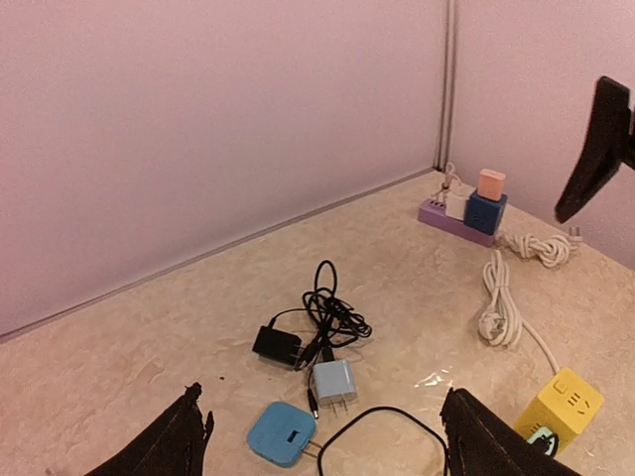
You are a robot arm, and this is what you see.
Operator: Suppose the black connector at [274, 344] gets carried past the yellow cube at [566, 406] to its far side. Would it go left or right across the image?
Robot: right
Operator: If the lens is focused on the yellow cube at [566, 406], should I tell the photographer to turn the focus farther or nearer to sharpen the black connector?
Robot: farther
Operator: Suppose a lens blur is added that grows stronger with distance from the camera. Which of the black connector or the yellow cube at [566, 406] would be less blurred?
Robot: the yellow cube
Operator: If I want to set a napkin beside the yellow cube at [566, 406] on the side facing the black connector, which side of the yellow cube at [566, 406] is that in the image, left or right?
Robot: left
